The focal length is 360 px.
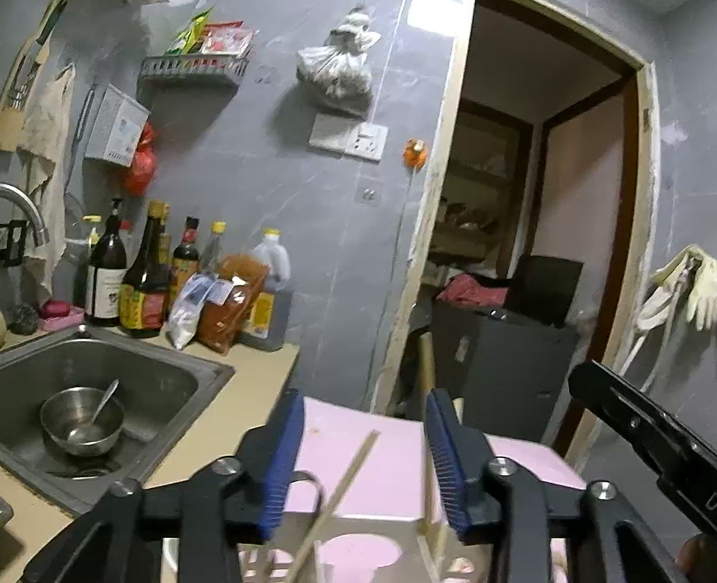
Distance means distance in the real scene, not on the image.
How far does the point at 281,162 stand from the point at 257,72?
26.7 centimetres

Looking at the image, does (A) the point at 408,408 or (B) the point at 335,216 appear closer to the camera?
(B) the point at 335,216

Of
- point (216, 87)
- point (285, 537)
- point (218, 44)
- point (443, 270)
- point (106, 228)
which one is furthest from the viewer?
point (443, 270)

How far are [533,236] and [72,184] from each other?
6.943ft

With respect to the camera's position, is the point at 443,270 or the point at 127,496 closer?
the point at 127,496

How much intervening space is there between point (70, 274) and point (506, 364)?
4.573 ft

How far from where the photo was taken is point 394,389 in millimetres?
1851

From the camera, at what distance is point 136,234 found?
78.0 cm

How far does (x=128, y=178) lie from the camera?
0.674 m

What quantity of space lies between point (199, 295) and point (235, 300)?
0.244 feet

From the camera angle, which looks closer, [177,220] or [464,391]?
[177,220]

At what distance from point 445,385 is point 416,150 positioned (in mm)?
979

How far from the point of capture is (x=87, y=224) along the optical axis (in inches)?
24.08

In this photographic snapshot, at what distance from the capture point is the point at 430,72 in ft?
2.518

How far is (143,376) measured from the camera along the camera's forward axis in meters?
0.546

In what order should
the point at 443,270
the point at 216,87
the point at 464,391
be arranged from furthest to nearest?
the point at 443,270, the point at 464,391, the point at 216,87

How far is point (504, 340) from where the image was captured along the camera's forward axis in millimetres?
1229

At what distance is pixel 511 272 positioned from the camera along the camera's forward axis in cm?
200.8

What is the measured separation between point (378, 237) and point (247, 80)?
52.4cm

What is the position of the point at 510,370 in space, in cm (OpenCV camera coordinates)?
(57.9, 29.6, 124.6)

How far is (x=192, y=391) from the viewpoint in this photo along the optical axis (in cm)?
52.8

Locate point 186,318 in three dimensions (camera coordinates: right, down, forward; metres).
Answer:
(-0.334, 0.049, 0.630)

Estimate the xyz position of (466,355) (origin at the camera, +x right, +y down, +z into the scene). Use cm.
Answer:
(40.6, 23.7, 127.7)
